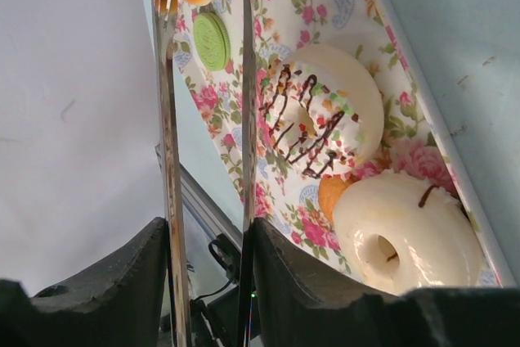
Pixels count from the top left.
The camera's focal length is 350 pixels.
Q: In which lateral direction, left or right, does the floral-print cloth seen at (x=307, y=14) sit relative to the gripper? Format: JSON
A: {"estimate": "right"}
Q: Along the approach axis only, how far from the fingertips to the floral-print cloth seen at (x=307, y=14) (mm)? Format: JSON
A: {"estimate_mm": 102}
